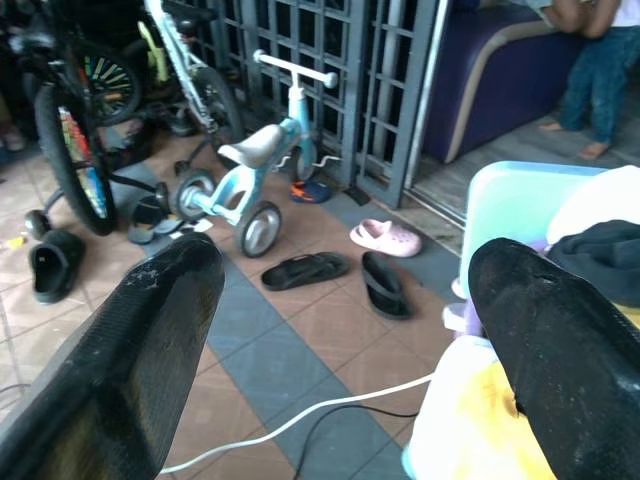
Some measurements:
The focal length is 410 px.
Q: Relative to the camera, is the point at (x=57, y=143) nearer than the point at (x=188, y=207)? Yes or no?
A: Yes.
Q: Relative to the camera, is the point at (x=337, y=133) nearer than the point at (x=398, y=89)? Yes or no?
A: No.
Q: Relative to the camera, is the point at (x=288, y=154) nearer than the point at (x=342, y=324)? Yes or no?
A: No.
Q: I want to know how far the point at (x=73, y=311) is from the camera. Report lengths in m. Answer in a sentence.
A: It's 1.1m away.
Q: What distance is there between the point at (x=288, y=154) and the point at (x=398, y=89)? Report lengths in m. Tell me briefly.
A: Around 0.4m, point to point.
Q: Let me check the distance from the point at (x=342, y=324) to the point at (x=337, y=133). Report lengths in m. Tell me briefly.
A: Best guess: 0.7m.
